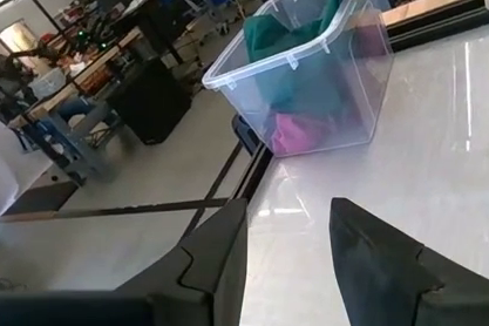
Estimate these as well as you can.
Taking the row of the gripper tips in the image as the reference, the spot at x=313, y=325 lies below it.
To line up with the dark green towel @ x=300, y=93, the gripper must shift right.
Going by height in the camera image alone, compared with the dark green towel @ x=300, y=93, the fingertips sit lower.
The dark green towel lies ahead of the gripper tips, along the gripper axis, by 13 in.
